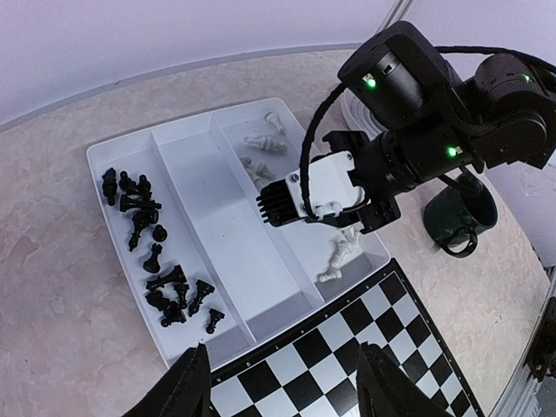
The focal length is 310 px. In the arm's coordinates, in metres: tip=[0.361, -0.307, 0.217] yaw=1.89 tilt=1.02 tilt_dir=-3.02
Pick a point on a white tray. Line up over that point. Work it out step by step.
White tray: pixel (218, 209)
Where the gripper would land: (223, 367)
Offset right in the image: about -0.010 m
Offset up in the image: about 0.171 m
Image right, in the arm's axes = (cos(yaw), sin(yaw)) = (cos(1.89), sin(1.89)) = (-0.314, 0.949)
Image up, in the arm's axes = (-sin(yaw), cos(yaw)) = (-0.949, -0.314)
Move = offset right * image right + offset up * image up = -0.010 * (-0.314, 0.949) + 0.171 * (-0.949, -0.314) = (-0.159, -0.063) m
Target = tip + move = (0.361, -0.307) + (-0.159, -0.063) = (0.202, -0.370) m
Distance to move = sqrt((-0.159)^2 + (-0.063)^2) = 0.171 m
Lined up to begin with (within 0.02 m)? 0.171 >= 0.02, so no
